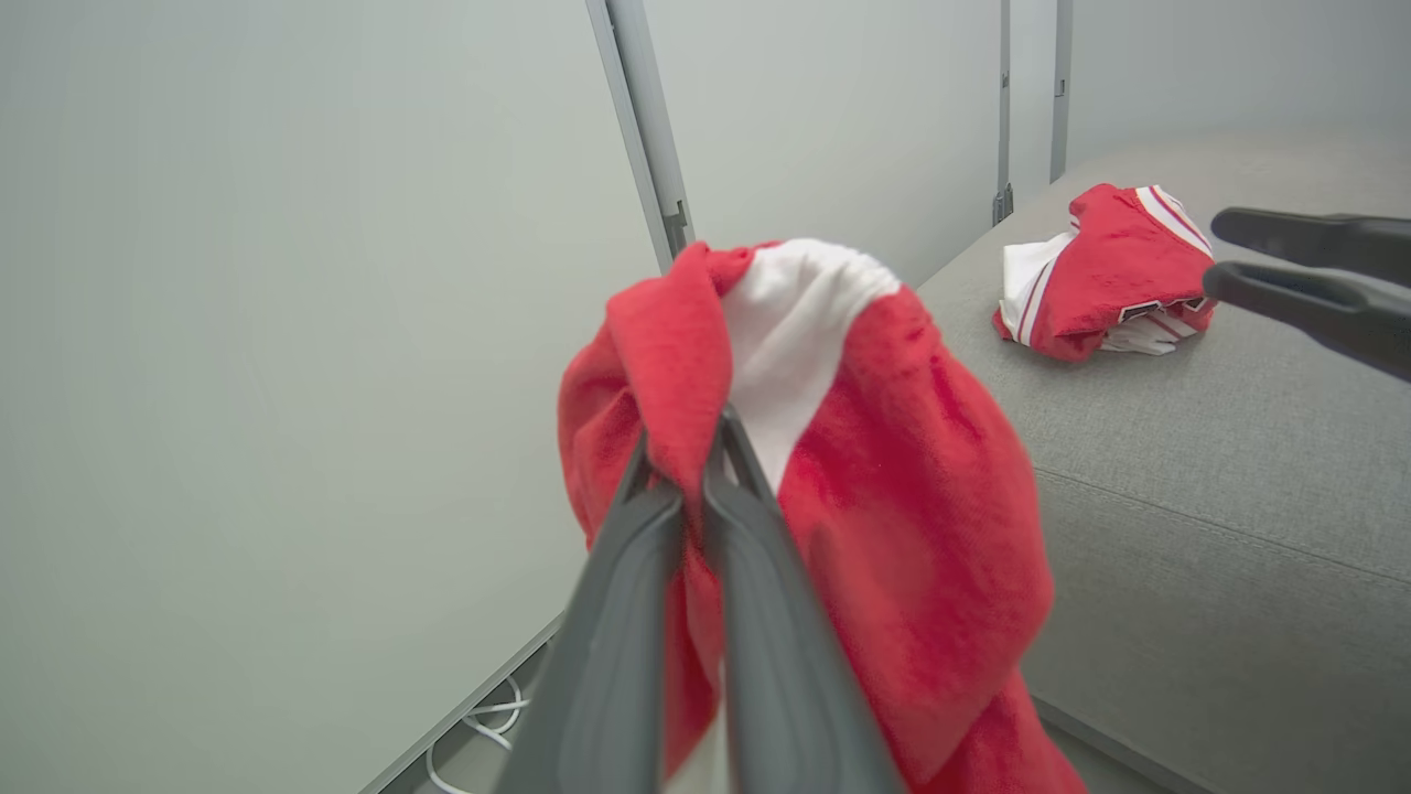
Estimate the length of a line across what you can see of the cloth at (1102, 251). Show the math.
Real span ≈ 14.2 cm
Endpoints: (1102, 184), (1102, 349)
Apparent span = 349 − 184 = 165 px
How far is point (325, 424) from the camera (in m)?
0.481
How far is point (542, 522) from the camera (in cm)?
66.4
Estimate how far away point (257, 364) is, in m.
0.437
